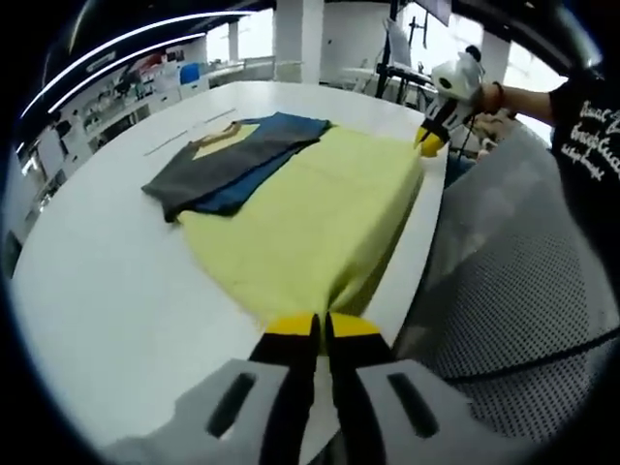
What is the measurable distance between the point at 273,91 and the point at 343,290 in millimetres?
817

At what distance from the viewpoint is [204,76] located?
1.888m

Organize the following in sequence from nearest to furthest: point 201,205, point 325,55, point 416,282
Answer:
point 416,282
point 201,205
point 325,55

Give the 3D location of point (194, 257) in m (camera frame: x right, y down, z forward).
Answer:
(-0.131, 0.029, 0.185)

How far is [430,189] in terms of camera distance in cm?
28.0

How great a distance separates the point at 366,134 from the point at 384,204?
0.254 m

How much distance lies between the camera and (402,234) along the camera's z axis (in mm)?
219

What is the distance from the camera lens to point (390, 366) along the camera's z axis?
0.061 meters

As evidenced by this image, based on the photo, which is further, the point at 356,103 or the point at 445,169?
the point at 356,103

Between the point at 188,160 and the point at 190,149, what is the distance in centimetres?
4.5

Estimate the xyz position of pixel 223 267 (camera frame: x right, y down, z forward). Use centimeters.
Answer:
(-8.7, 3.5, 17.0)

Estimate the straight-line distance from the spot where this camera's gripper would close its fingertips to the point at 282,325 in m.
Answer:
0.035

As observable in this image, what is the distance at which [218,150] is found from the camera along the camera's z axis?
1.032ft

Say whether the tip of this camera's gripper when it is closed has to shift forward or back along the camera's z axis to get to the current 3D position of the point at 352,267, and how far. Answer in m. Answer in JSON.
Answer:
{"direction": "forward", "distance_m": 0.037}

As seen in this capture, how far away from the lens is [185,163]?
11.63 inches

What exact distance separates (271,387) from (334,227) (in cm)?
15.7

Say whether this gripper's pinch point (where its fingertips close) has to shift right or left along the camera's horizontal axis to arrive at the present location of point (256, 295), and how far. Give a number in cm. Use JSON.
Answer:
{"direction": "left", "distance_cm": 4.8}

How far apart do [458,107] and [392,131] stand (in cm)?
20.2

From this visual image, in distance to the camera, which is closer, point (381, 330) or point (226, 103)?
point (381, 330)

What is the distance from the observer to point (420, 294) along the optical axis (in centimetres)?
17.6

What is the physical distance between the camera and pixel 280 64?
260.4cm

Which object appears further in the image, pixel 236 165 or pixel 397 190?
pixel 236 165

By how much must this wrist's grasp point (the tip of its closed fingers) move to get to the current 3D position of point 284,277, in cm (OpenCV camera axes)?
(-2.6, -1.2, 3.6)

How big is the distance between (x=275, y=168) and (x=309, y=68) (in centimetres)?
448.6

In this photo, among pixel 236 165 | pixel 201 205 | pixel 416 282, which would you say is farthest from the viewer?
pixel 236 165

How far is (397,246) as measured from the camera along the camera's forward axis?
0.683 ft

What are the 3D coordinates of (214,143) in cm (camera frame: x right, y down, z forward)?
(-20.6, -16.8, 34.0)
